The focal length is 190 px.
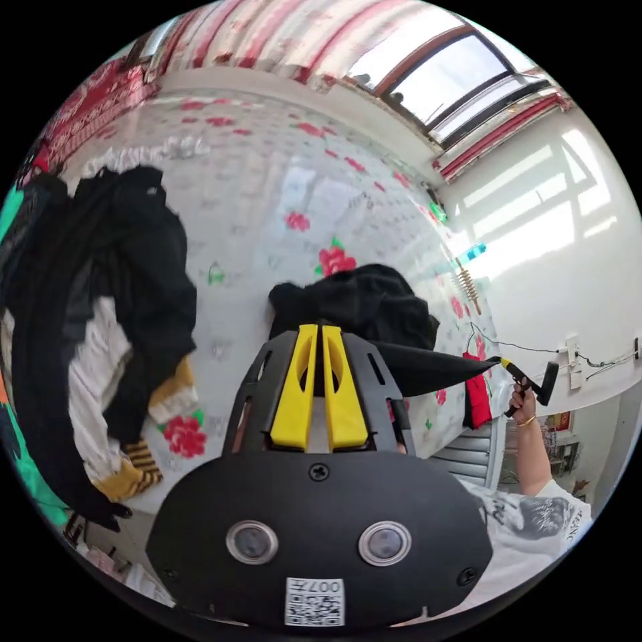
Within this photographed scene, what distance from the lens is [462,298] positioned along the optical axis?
867 mm

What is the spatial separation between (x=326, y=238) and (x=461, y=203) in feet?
4.968

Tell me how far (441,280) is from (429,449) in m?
0.713

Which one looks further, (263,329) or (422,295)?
(422,295)

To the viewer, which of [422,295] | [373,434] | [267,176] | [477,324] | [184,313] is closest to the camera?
[373,434]

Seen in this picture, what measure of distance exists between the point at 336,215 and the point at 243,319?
1.413 ft

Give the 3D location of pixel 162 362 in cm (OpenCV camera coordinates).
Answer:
(-21.0, 4.8, 19.1)

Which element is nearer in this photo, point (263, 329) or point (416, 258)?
point (263, 329)

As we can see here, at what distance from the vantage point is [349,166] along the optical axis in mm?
698

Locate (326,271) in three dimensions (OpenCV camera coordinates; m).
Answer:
(0.009, -0.132, 0.441)

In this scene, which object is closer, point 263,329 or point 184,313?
point 184,313

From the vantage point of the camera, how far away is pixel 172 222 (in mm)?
267

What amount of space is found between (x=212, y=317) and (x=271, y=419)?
289 millimetres

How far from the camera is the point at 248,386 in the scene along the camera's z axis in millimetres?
77

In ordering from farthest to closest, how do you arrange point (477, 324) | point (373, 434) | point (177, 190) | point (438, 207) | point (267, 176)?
point (438, 207) → point (477, 324) → point (267, 176) → point (177, 190) → point (373, 434)

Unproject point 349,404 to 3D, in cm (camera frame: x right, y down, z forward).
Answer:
(1.1, 3.2, 7.2)

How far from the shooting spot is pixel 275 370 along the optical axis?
8.5 cm

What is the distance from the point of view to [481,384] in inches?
25.76

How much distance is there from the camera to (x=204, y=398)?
0.830 feet

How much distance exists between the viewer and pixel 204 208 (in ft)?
1.084

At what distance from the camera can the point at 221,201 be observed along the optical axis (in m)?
0.354

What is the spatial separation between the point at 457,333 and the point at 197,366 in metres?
0.932

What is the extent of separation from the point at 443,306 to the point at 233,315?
0.790m
